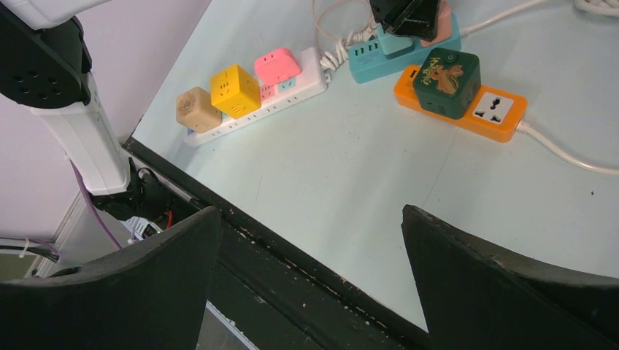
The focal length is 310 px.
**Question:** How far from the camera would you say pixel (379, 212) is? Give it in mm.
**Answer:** 426 mm.

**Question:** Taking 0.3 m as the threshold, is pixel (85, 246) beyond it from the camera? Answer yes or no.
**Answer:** Yes.

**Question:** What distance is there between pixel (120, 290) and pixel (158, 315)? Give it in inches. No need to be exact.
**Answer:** 1 in.

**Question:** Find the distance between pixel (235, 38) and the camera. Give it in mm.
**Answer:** 682 mm.

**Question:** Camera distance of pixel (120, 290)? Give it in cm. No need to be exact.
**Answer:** 7 cm.

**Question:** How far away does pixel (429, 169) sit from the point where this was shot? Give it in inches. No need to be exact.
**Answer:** 16 in.

